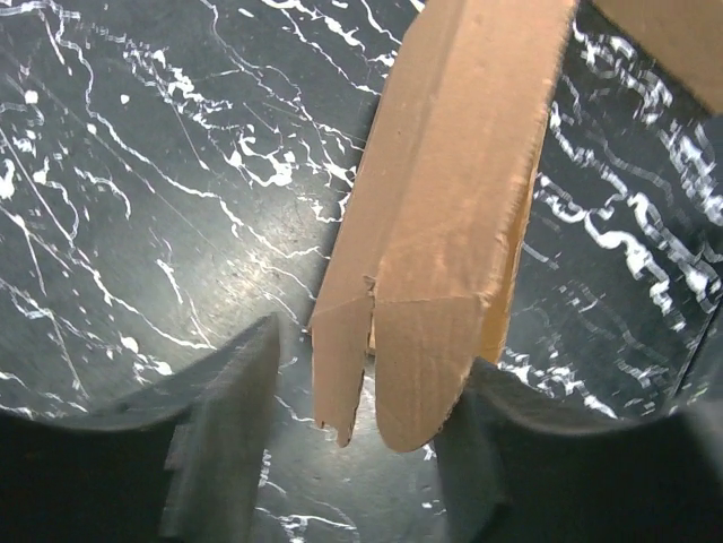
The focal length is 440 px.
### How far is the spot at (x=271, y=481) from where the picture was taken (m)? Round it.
0.24

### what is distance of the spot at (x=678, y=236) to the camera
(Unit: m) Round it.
0.36

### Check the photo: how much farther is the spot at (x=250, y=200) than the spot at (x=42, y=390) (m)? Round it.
0.05

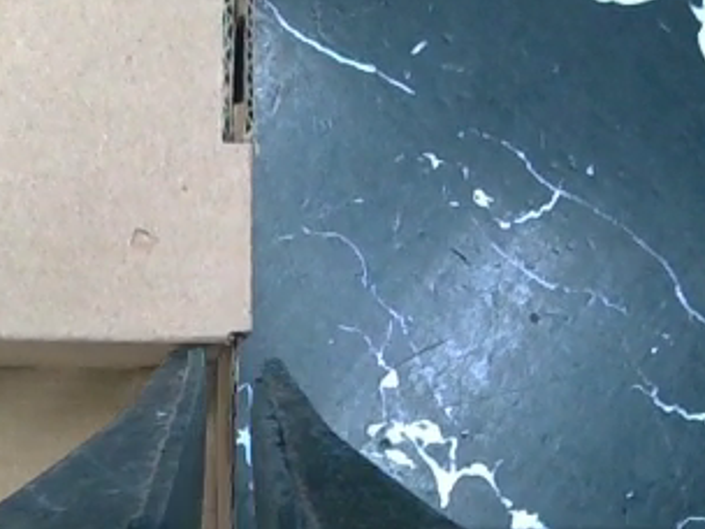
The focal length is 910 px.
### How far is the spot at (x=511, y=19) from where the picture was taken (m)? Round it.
0.21

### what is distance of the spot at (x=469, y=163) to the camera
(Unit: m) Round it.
0.20

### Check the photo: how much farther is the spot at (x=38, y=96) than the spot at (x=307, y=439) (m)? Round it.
0.03

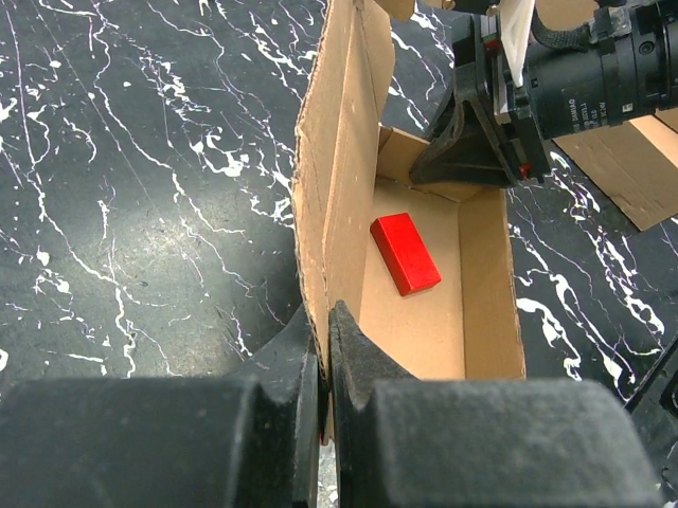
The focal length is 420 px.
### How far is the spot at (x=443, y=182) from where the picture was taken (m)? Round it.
0.31

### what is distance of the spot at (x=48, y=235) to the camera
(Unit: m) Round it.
0.25

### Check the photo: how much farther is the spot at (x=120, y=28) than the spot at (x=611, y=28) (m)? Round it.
0.13

